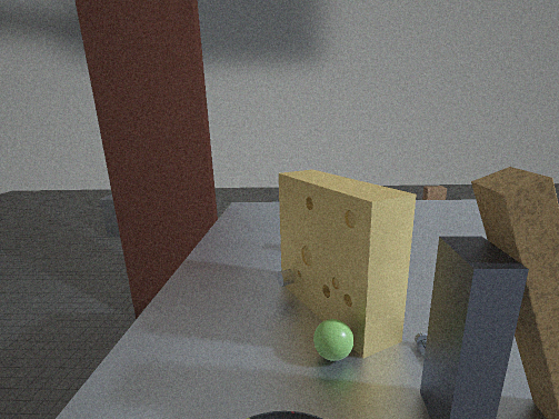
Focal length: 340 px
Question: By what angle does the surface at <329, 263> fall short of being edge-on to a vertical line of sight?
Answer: 0 degrees

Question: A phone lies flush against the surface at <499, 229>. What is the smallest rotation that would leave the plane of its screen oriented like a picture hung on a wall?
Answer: 22 degrees

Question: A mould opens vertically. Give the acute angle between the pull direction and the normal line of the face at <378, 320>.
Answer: 90 degrees

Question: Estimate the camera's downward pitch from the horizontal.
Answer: 16 degrees

